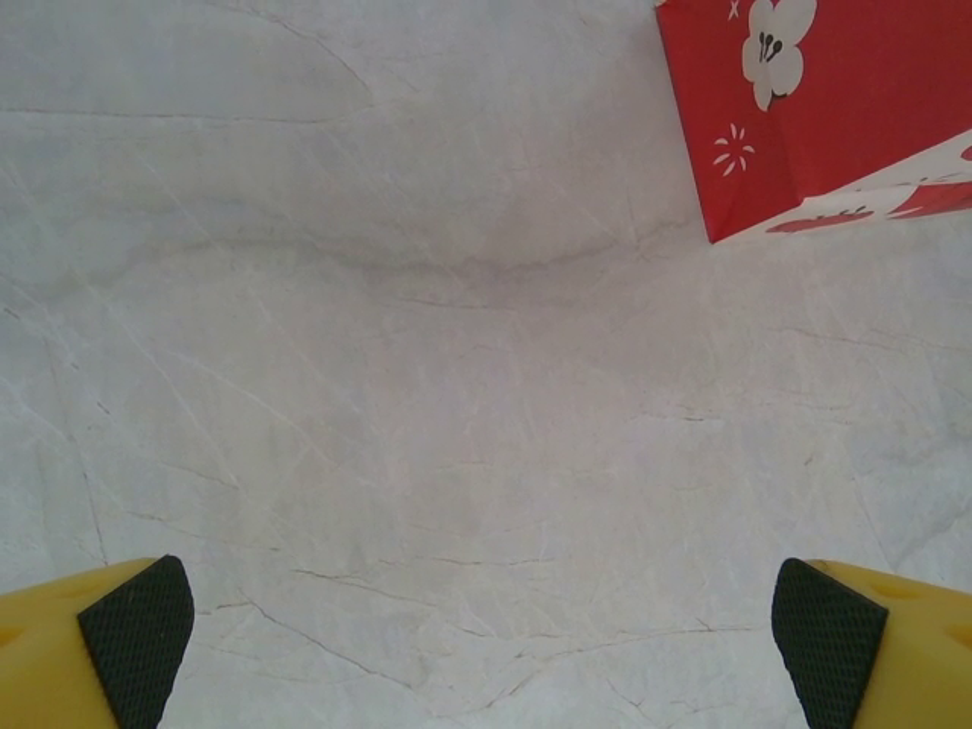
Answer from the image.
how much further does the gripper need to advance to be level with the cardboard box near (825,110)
5.3in.
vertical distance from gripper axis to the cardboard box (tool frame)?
Up: 2.5in.
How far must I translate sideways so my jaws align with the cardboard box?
Right: 4.3in.
